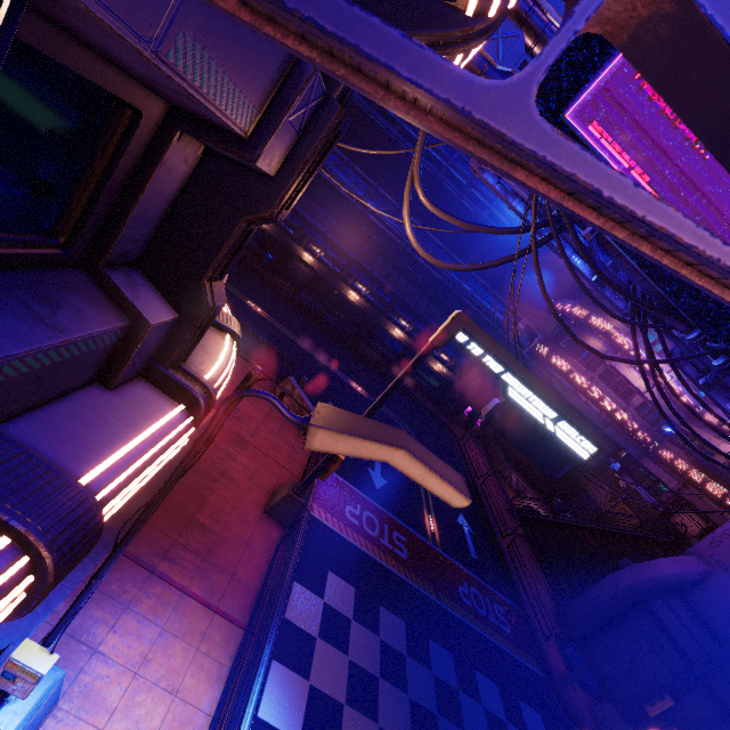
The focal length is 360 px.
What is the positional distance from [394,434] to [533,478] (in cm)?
3618

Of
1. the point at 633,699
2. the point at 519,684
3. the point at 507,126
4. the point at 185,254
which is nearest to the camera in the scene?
the point at 507,126

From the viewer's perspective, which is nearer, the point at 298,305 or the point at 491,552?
the point at 491,552

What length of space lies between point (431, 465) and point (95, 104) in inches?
128

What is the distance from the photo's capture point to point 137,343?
303cm

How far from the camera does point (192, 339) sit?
11.6 feet

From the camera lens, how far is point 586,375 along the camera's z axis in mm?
32656

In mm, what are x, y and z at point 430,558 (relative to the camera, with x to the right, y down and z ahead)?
(2476, 7300, 13781)

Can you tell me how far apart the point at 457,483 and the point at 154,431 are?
2.59 meters

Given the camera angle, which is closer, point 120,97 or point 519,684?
point 120,97

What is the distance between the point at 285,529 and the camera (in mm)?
9805

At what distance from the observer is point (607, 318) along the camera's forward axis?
106ft

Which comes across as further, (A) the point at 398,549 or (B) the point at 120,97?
(A) the point at 398,549

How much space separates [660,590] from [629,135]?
16969mm

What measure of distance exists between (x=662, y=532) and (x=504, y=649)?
20097mm

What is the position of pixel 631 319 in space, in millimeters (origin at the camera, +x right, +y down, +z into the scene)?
(7702, -1303, 10555)

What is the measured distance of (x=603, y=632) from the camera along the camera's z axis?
1583cm

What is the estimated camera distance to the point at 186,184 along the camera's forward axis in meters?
3.05

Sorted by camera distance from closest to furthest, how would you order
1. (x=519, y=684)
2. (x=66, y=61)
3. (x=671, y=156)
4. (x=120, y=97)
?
(x=66, y=61) → (x=120, y=97) → (x=671, y=156) → (x=519, y=684)

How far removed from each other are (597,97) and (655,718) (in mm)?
19498

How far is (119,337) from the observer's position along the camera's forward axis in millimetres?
2938

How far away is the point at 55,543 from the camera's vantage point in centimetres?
204

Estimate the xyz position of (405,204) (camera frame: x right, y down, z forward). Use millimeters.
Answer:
(1055, -4175, 9508)
